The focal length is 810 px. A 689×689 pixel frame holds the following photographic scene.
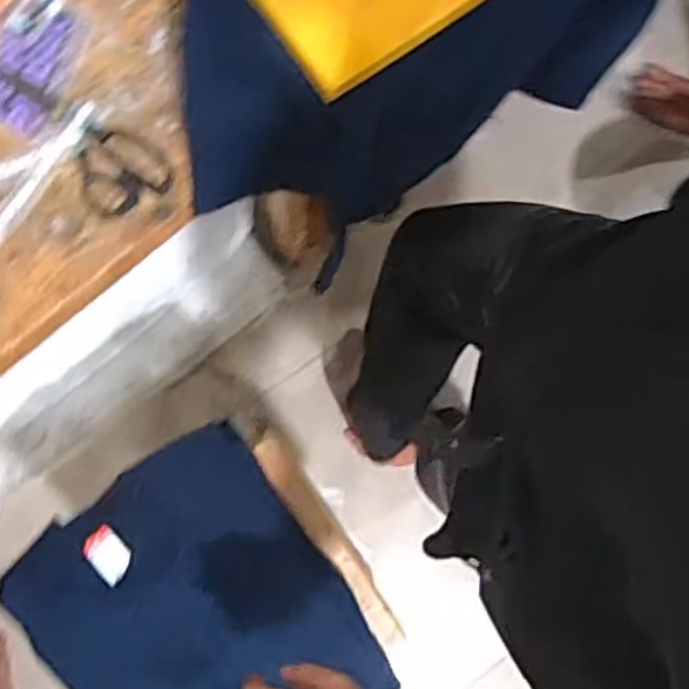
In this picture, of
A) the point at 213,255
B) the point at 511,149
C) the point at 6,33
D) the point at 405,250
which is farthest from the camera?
the point at 511,149

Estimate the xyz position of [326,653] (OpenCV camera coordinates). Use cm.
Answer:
(-2.1, 33.2, 90.5)

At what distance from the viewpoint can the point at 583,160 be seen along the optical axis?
1.481 meters

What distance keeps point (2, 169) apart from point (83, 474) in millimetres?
788

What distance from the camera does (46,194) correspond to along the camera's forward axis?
2.370ft

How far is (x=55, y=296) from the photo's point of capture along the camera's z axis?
711mm

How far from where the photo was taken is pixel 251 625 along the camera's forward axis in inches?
35.29

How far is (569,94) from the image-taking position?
1.038m

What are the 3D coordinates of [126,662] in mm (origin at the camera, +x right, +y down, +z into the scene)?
(-231, 332, 860)

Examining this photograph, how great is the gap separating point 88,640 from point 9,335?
34.9 centimetres

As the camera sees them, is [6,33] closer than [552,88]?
Yes

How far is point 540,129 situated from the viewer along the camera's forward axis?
1479 mm

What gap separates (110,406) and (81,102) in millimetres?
745

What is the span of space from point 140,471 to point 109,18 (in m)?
0.478

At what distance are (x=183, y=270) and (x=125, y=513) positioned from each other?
1.776ft

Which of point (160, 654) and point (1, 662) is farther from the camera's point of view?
point (1, 662)

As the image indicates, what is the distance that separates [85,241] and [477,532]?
1.372ft

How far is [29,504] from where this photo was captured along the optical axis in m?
1.372

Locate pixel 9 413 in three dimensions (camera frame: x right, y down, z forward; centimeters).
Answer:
(-55.7, 11.5, 131.9)

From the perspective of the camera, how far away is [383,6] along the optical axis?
57.6 centimetres

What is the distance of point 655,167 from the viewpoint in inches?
57.82

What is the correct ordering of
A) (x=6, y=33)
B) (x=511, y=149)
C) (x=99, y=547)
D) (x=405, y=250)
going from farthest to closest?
(x=511, y=149), (x=405, y=250), (x=99, y=547), (x=6, y=33)

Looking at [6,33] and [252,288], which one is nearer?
[6,33]
